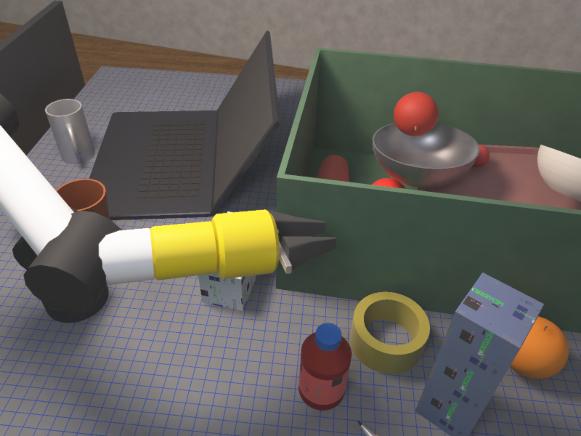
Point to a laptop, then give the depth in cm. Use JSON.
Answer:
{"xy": [189, 149], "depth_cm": 103.4}

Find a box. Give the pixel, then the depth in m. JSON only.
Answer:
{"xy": [476, 354], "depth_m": 0.510}

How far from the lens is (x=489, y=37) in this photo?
264.1 cm

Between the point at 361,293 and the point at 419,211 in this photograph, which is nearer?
the point at 419,211

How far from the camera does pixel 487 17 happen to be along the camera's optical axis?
2579 mm

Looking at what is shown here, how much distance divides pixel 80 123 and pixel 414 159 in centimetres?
63.6

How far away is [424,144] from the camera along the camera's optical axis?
88.9cm

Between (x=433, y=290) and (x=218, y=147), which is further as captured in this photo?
(x=218, y=147)

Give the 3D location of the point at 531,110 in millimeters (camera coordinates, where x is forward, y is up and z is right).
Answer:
(930, 201, 449)

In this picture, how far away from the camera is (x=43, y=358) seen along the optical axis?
68.2 cm

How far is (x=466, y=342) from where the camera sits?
0.511 m

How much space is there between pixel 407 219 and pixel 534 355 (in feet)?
0.772

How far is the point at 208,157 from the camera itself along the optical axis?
101.6cm

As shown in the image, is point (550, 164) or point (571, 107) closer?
point (550, 164)

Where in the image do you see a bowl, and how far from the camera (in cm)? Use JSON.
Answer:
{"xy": [425, 153], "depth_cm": 88.6}

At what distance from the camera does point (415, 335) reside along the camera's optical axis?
698 mm

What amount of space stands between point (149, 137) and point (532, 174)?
756mm

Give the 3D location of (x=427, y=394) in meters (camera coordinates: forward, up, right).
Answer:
(0.602, -0.214, 0.165)

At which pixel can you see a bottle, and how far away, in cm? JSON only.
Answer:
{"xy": [324, 368], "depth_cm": 57.8}

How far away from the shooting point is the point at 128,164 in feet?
3.253

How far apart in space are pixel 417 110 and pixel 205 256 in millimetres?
474
